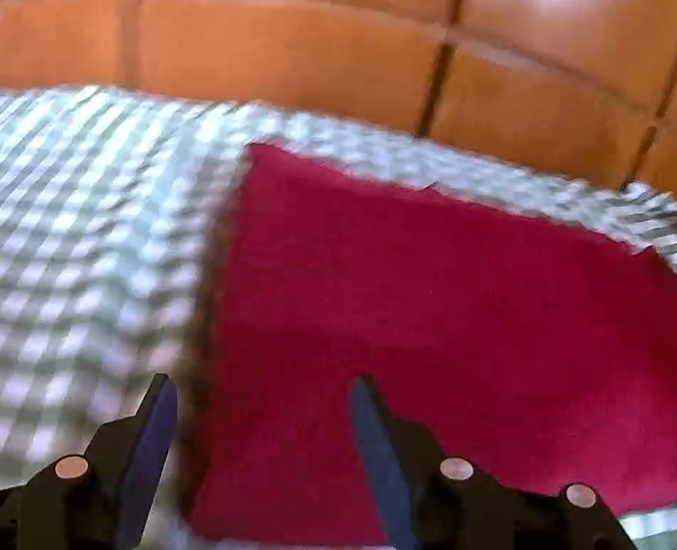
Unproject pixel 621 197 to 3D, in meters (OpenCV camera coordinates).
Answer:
(0.444, -0.116, 0.573)

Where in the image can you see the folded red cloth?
(441, 314)

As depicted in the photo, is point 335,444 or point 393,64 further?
point 393,64

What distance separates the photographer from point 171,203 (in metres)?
0.313

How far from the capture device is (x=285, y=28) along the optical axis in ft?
1.544

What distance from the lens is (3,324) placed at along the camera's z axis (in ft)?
0.662

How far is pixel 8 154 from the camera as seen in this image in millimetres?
324

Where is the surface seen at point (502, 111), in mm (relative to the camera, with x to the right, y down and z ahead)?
(235, -222, 556)

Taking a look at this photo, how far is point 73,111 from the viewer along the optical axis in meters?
0.399

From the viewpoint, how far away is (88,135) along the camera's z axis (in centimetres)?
37.1

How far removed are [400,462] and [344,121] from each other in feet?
1.523

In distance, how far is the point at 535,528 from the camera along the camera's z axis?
7.0cm

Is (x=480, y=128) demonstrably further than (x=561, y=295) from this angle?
Yes

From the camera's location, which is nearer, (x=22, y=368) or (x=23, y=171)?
(x=22, y=368)

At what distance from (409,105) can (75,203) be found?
0.425 metres

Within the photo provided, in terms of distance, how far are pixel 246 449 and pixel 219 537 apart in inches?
1.56

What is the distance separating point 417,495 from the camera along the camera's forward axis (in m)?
0.077

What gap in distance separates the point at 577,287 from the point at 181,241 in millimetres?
285
